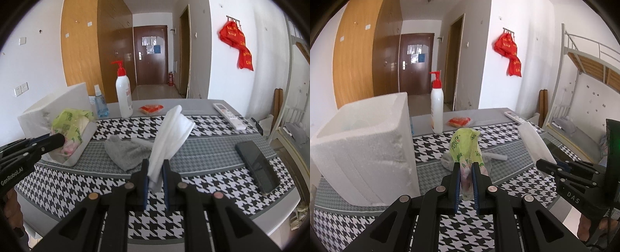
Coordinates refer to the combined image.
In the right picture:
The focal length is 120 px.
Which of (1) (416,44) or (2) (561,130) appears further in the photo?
(1) (416,44)

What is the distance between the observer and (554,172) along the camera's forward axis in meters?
0.13

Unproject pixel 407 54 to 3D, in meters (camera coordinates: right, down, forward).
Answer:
(-1.711, -2.345, 2.615)

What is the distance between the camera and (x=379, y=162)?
0.11m

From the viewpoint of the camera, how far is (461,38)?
1.56 meters

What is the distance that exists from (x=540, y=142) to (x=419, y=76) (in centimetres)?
381.1

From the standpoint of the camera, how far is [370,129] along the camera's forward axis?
9.7 cm

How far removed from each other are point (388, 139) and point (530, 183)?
304 millimetres

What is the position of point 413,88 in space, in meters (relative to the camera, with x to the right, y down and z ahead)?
(-1.636, -1.439, 3.272)

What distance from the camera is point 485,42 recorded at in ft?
3.55

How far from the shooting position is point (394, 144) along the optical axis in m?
0.11

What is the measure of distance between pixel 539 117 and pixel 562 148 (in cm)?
200.1

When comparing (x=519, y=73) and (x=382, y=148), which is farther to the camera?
(x=519, y=73)

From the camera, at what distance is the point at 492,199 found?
7.2 cm

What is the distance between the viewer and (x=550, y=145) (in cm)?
37.4

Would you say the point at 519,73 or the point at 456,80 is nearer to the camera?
the point at 519,73

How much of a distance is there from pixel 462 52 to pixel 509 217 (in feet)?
6.99
